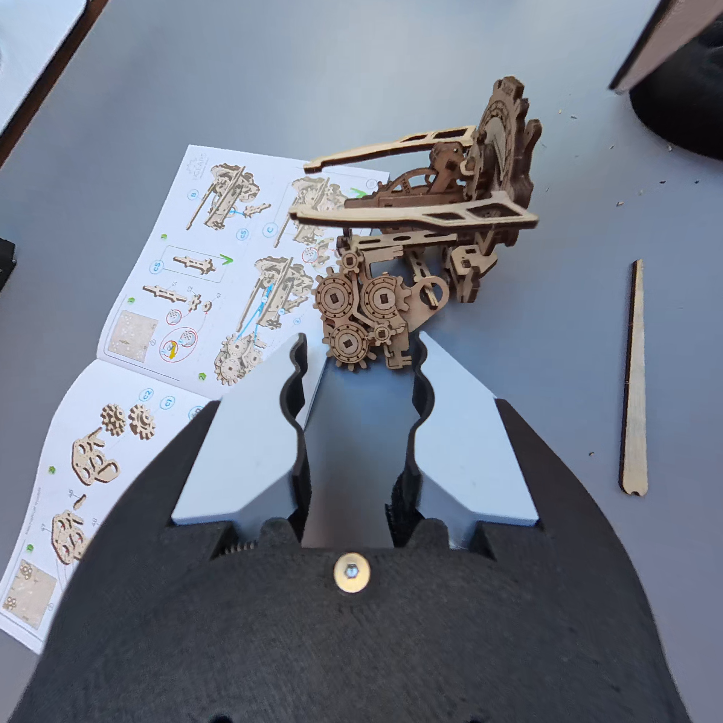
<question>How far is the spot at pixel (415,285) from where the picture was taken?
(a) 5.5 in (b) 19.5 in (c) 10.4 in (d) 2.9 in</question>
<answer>(a)</answer>
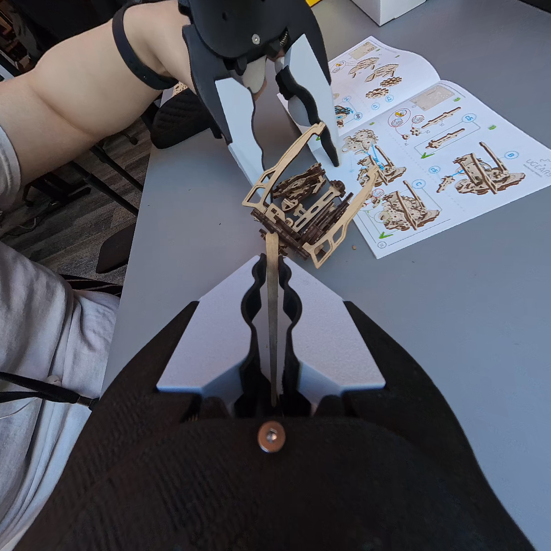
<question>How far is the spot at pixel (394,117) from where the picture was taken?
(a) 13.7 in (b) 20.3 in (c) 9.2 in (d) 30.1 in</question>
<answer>(c)</answer>
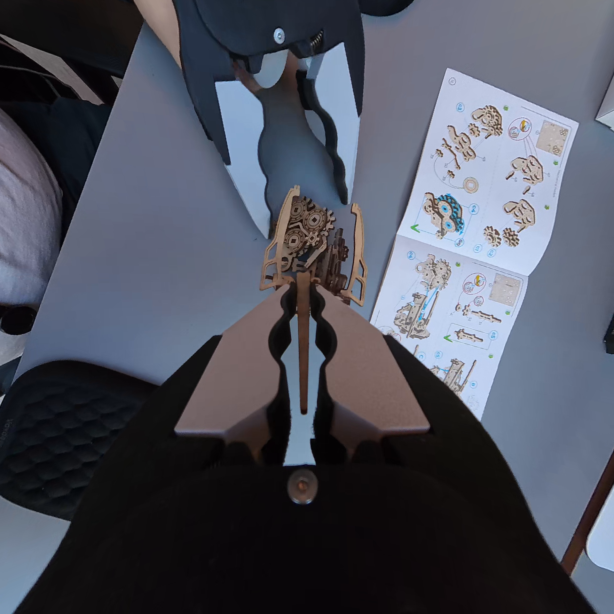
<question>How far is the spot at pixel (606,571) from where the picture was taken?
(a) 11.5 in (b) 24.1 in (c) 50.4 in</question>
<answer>(a)</answer>
